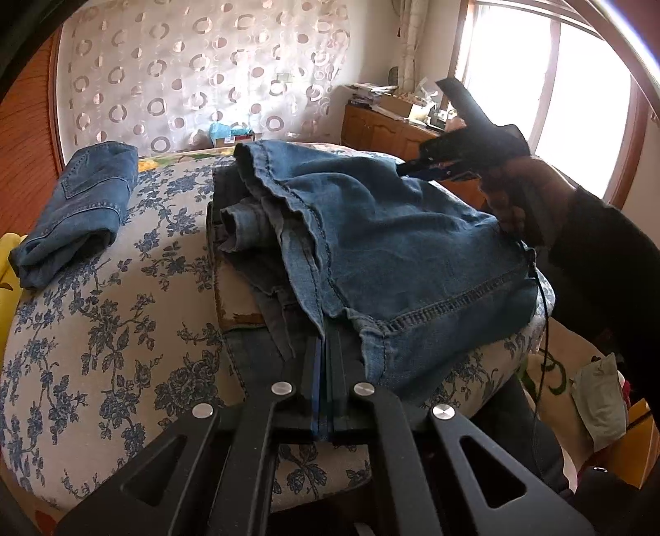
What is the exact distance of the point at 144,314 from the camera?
15.9cm

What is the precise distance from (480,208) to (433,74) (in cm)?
130.6

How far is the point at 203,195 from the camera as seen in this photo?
28.7cm

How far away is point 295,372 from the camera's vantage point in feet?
0.292

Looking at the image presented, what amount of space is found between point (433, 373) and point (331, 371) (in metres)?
0.094

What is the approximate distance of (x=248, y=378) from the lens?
13.9 cm

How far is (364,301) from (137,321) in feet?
0.549

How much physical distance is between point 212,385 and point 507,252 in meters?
0.276

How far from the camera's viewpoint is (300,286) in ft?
0.438

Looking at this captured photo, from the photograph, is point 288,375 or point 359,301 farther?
point 359,301

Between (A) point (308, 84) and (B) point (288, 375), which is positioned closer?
(B) point (288, 375)

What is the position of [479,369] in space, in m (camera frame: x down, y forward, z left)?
(0.073, 0.168, -0.124)

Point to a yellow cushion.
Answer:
(6, 268)

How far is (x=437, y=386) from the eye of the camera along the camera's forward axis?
151 millimetres

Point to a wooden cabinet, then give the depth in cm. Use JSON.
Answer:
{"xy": [384, 128], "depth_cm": 161.0}

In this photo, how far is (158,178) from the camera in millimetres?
316

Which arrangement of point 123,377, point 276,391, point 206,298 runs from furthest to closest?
point 206,298
point 123,377
point 276,391

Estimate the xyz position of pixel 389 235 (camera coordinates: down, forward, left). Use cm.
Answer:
(-3.3, 19.1, -5.0)

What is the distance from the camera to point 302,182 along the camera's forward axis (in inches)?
7.25
